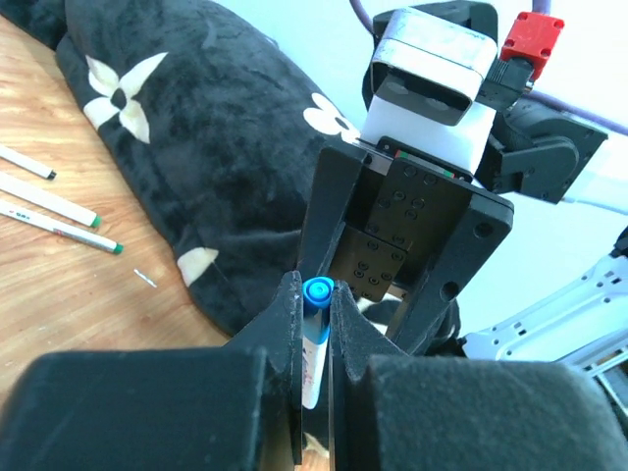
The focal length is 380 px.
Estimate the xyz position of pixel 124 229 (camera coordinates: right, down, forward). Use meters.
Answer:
(-0.202, -0.010, 0.393)

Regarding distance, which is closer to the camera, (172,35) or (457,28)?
(457,28)

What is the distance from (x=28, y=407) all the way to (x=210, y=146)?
15.84 inches

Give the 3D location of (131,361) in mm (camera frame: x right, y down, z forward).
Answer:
(-17, 11, 34)

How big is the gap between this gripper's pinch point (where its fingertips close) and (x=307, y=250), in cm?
4.3

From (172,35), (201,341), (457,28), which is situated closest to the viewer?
(457,28)

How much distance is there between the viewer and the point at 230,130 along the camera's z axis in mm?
406

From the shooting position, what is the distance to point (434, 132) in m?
0.180

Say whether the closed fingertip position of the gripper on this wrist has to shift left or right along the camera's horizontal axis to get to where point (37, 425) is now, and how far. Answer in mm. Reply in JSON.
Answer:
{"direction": "left", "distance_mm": 22}

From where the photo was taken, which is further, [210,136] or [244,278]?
[210,136]

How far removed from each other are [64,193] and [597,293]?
1.773ft

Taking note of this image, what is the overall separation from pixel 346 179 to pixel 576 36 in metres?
0.611

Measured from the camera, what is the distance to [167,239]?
1.393 ft

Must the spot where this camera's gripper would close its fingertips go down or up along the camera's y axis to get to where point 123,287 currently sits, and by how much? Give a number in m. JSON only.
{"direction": "down", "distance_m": 0.026}

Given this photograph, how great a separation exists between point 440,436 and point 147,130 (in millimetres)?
481

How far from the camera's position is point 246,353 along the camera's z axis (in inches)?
1.37

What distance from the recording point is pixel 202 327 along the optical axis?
0.384 m

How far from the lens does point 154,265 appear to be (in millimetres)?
392

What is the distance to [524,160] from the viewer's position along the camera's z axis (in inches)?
9.54

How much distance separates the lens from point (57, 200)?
0.340 m

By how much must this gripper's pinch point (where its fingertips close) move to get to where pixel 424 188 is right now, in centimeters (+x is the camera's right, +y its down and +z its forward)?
(5.0, -4.2, 3.1)

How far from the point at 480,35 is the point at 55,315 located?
322mm

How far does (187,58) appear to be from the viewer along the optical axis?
0.430 m

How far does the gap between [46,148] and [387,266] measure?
375mm

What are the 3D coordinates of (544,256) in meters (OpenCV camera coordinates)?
(0.399, 0.031, 0.678)

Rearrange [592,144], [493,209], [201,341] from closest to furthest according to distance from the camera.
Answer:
[493,209], [592,144], [201,341]
